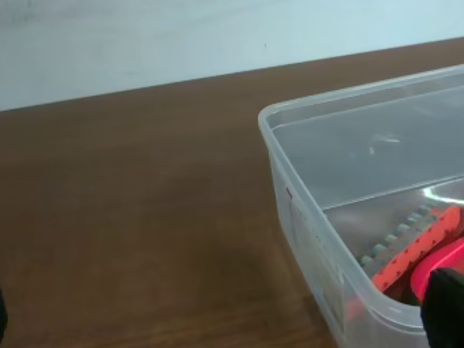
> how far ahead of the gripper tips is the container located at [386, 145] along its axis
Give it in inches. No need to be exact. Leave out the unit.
9
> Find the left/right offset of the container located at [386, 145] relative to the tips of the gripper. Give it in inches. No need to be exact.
5 right
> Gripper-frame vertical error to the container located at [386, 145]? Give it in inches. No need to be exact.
3 down
